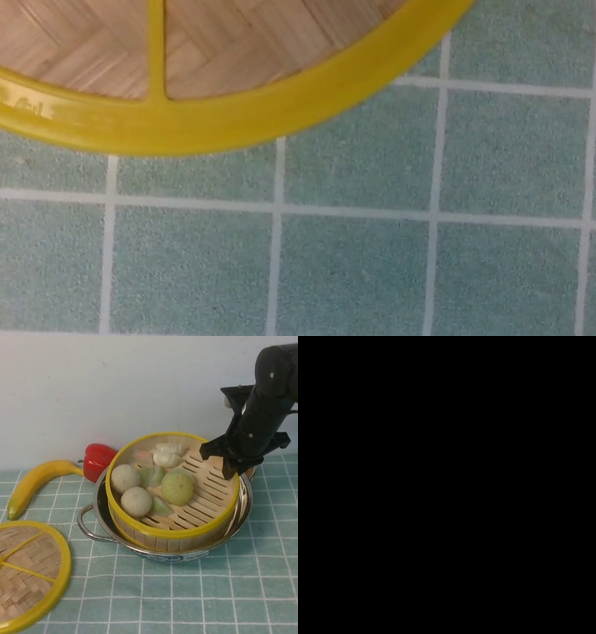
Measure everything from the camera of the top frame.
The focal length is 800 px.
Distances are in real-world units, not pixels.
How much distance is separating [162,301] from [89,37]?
0.075 m

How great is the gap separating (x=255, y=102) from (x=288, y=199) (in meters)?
0.033

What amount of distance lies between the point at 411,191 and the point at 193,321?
0.074 meters

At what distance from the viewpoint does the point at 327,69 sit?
0.216 m

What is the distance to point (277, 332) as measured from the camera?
0.752 feet

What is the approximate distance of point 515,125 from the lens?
0.244 meters

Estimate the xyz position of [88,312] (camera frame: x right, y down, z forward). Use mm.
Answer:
(-58, 40, 219)

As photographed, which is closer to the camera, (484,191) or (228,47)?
(228,47)

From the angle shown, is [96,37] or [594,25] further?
[594,25]

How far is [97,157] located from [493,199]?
0.117 meters

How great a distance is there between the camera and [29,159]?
0.217 meters

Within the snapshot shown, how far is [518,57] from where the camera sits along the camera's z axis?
0.800 ft

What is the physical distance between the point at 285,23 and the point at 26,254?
0.310ft

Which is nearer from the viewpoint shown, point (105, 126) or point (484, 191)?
point (105, 126)

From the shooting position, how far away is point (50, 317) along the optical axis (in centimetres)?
21.7

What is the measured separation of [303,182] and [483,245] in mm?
58

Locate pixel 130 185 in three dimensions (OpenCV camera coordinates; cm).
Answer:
(-4.7, 0.5, 22.2)

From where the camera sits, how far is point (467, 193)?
0.241 m

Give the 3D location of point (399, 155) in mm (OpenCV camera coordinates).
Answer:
(30, -4, 237)

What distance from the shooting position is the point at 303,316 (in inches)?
9.08

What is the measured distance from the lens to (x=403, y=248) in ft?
0.777
